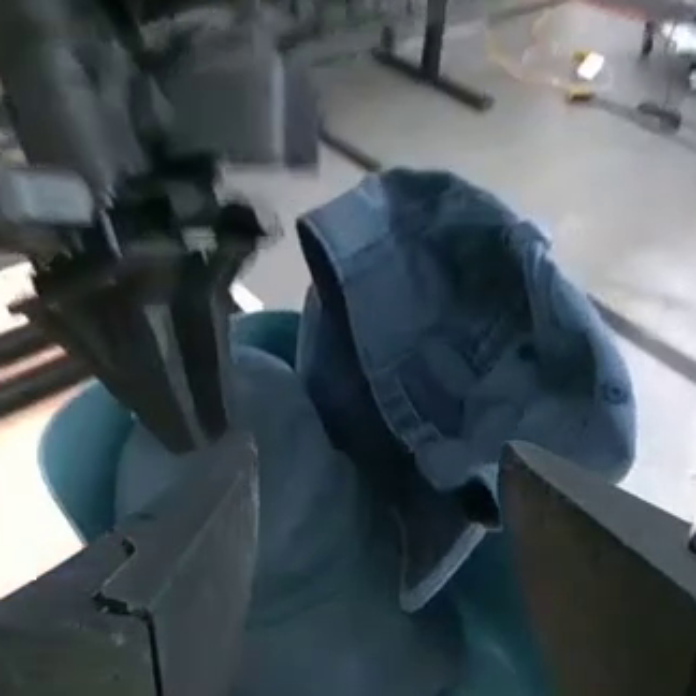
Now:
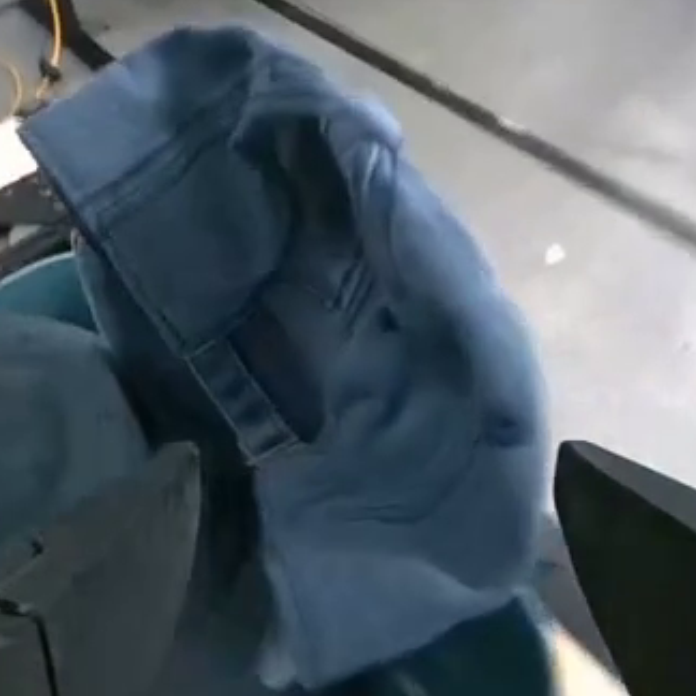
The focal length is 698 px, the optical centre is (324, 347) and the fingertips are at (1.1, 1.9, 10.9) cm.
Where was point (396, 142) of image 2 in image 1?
[549, 243]
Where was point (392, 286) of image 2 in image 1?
[545, 325]
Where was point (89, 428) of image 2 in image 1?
[290, 424]
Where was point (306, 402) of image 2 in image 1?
[448, 411]
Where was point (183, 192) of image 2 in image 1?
[393, 265]
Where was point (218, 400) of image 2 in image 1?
[383, 409]
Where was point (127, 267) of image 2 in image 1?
[354, 308]
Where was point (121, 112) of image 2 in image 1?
[363, 213]
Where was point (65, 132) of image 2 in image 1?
[332, 220]
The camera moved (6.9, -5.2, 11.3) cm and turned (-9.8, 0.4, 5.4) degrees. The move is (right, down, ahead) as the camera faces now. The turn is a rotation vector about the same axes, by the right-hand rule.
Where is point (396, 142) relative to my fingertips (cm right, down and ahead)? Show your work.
Match in image 1: (549, 243)
Lens distortion: small
With the camera's turn undone = (549, 243) rotated by (9.8, -0.4, -5.4) degrees = (536, 95)
Parallax in x = 536 − 396 = 140 px
Pixels from centre = 536 − 324 = 212 px
Depth = (focal length × move right − pixels from centre × move ahead) ÷ parallax = (698 × 6.9 − 212 × 11.3) ÷ 140 = (4816.2 − 2395.6) ÷ 140 = 2420.6 ÷ 140 = 17.3 cm
Right of the camera = (x − centre x) × depth ÷ focal length = (396 − 324) × 17.3 ÷ 698 = 1.8 cm
Down from the camera = (y − centre y) × depth ÷ focal length = (142 − 347) × 17.3 ÷ 698 = -5.1 cm
Offset = (right, down, depth) − fingertips = (1.8, -5.1, 17.3) − (1.1, 1.9, 10.9) = (0.7, -7.0, 6.4) cm
Is that point where the fingertips would close? no
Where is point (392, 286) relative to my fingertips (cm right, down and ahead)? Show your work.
Match in image 1: (545, 325)
Lens distortion: small
With the camera's turn undone = (545, 325) rotated by (9.8, -0.4, -5.4) degrees = (536, 183)
Parallax in x = 536 − 392 = 144 px
Pixels from centre = 536 − 324 = 212 px
Depth = (focal length × move right − pixels from centre × move ahead) ÷ parallax = (698 × 6.9 − 212 × 11.3) ÷ 144 = (4816.2 − 2395.6) ÷ 144 = 2420.6 ÷ 144 = 16.8 cm
Right of the camera = (x − centre x) × depth ÷ focal length = (392 − 324) × 16.8 ÷ 698 = 1.6 cm
Down from the camera = (y − centre y) × depth ÷ focal length = (286 − 347) × 16.8 ÷ 698 = -1.5 cm
Offset = (right, down, depth) − fingertips = (1.6, -1.5, 16.8) − (1.1, 1.9, 10.9) = (0.5, -3.4, 5.9) cm
Is that point where the fingertips would close? no
